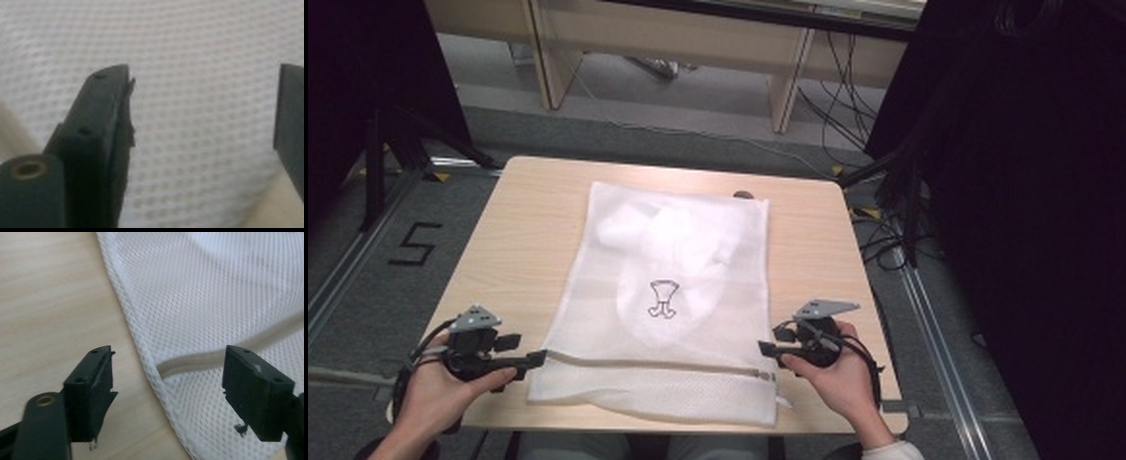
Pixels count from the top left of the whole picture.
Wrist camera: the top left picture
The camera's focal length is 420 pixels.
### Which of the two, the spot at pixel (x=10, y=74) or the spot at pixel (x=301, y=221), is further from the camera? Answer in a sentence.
From the camera's viewpoint, the farther of the spot at pixel (x=10, y=74) and the spot at pixel (x=301, y=221) is the spot at pixel (x=10, y=74).

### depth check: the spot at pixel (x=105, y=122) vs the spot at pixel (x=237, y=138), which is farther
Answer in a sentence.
Between the spot at pixel (x=105, y=122) and the spot at pixel (x=237, y=138), the object deeper in the scene is the spot at pixel (x=237, y=138).

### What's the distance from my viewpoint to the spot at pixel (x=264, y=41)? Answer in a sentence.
The distance between the lens and the spot at pixel (x=264, y=41) is 0.168m.

